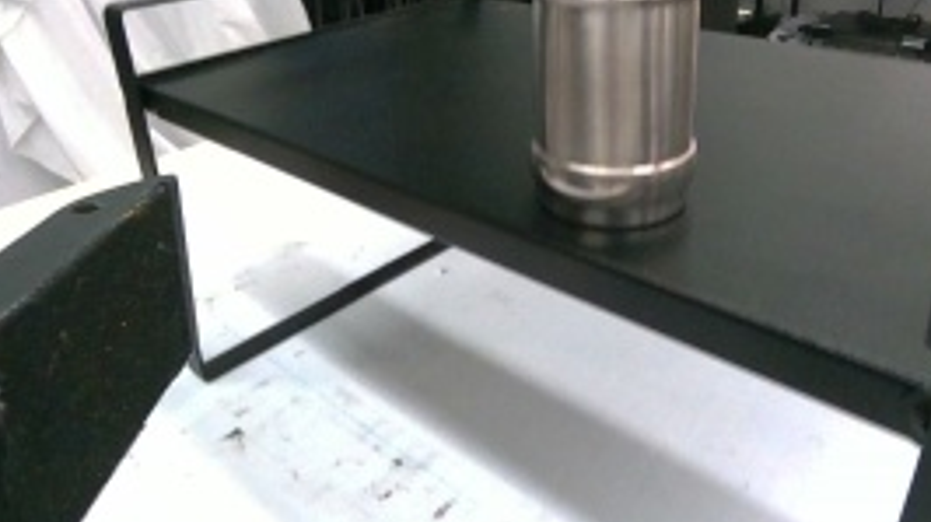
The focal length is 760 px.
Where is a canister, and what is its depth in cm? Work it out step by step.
Location: (617, 54)
Endpoints: (537, 52), (694, 52)
Size in pixels = 694 - 537 = 157 px
True size ~ 3.6 cm
Depth = focal length * true size / size in pixels = 760 * 3.6 / 157 = 17.4 cm
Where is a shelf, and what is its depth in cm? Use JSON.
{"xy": [831, 225], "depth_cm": 18.3}
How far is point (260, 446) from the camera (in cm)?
32.6
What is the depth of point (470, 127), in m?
0.256
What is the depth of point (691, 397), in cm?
34.4
